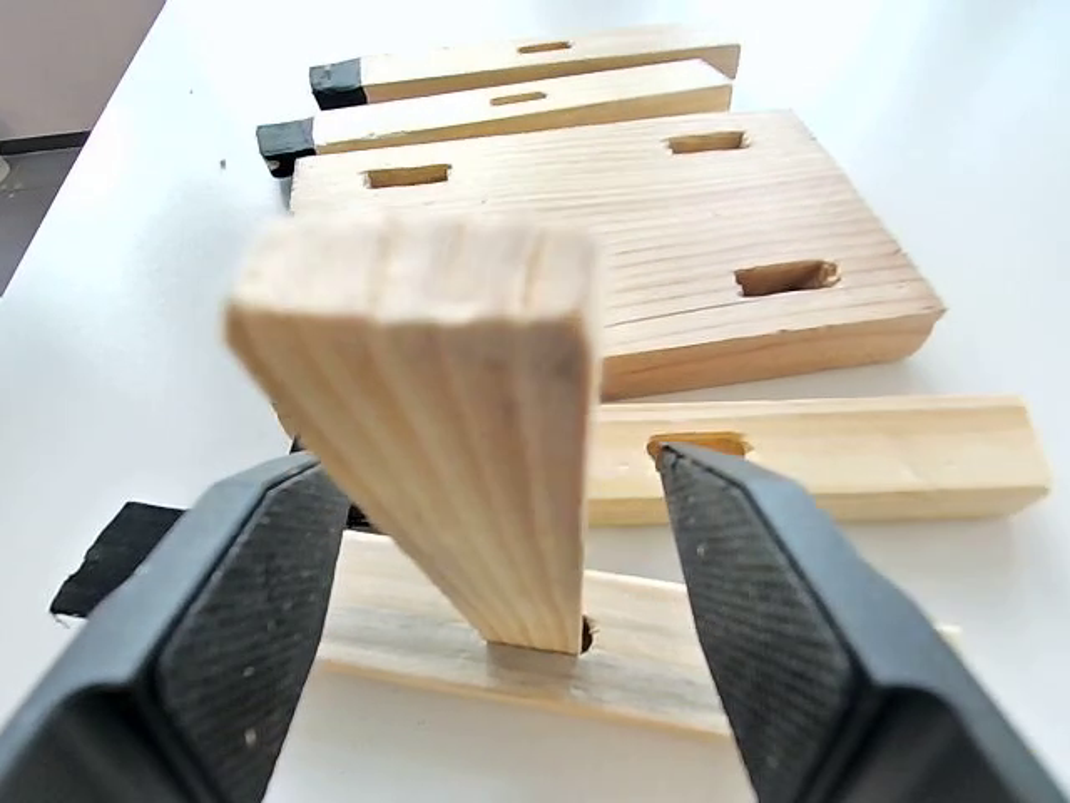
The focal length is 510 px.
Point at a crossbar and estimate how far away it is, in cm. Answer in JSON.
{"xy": [443, 404], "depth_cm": 4.8}
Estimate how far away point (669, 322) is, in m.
0.177
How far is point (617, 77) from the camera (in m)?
0.256
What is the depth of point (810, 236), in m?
0.196
